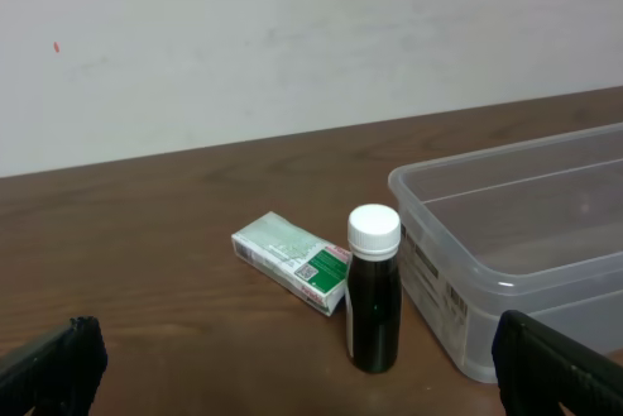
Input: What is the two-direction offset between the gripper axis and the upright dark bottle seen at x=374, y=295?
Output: 5.0cm to the right, 8.9cm down
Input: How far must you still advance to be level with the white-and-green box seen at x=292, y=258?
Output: 20.5cm
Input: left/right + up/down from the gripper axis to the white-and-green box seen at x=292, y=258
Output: 0.3cm to the right, 12.6cm down
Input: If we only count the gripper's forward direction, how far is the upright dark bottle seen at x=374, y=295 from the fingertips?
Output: 11.8cm
